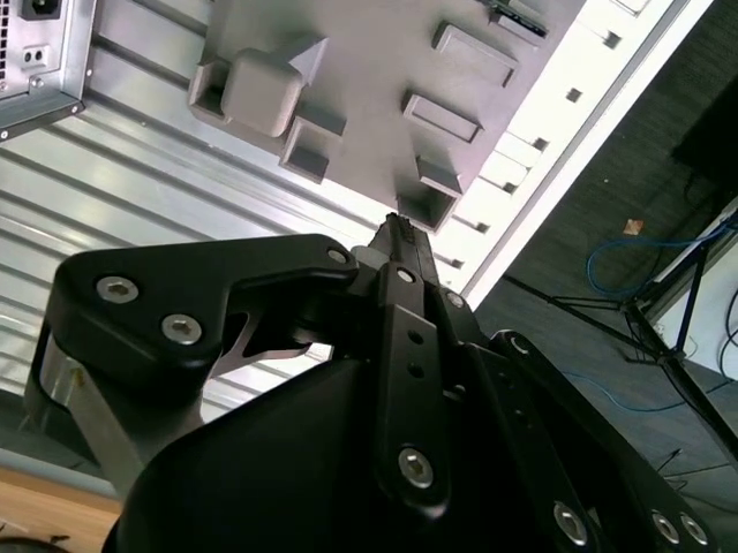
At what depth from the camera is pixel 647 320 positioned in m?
1.184

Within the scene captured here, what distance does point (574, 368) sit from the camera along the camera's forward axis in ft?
5.120

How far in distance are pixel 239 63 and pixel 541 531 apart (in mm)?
192

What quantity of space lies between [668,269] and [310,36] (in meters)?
1.097

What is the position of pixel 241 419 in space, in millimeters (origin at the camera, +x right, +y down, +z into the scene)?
(-19, 22, 68)

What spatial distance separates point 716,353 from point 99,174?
63.45 inches

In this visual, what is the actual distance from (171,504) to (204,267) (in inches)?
1.89

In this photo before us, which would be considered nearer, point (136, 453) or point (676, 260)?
point (136, 453)

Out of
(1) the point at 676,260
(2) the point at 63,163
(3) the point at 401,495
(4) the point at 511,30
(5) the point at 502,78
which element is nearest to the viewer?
(3) the point at 401,495

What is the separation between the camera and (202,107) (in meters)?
0.299

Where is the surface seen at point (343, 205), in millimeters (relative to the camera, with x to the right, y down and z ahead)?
(-20, -55, 378)

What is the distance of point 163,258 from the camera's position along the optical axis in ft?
0.287

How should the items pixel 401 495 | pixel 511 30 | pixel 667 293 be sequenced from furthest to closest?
1. pixel 667 293
2. pixel 511 30
3. pixel 401 495

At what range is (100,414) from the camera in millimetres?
72

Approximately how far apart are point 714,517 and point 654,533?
8.718ft

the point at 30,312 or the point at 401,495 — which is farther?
the point at 30,312

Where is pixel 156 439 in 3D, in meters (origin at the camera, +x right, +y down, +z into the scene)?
(-0.032, 0.026, 0.069)

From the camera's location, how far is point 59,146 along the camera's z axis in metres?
0.361

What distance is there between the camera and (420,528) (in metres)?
0.061

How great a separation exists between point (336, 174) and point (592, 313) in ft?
4.107

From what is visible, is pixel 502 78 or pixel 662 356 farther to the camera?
pixel 662 356

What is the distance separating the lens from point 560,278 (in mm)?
1392

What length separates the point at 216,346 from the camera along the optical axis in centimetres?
7.6
